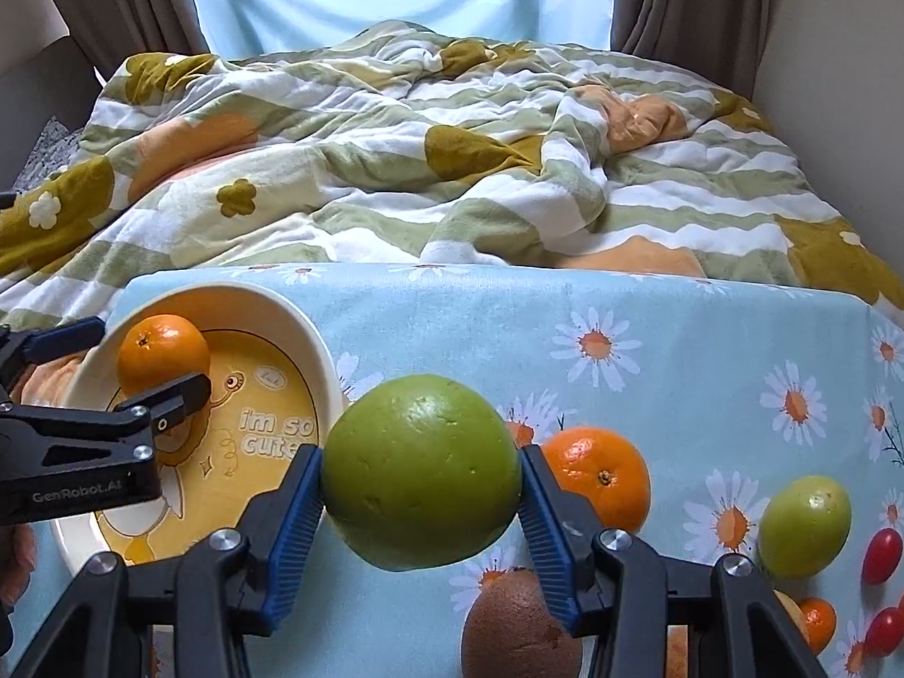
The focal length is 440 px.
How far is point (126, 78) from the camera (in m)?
0.700
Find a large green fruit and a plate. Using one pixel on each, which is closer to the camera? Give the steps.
Large green fruit: at (421, 472), depth ≈ 8.9 cm
Plate: at (303, 331), depth ≈ 21.7 cm
Comparison: 8.9 < 21.7
Answer: large green fruit
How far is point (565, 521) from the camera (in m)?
0.082
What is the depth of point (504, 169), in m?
0.550
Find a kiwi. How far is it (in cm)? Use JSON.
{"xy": [522, 642], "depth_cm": 13.1}
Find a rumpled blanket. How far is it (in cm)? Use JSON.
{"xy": [416, 162], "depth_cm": 59.5}
